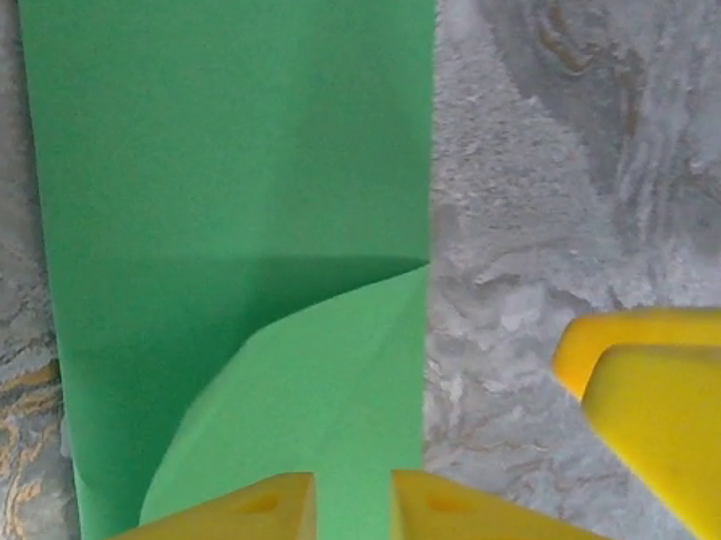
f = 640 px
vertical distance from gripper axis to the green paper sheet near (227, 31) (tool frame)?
Up by 6.0 centimetres
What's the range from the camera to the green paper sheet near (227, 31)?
Approximately 12.5 centimetres
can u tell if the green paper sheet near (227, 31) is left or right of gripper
Left
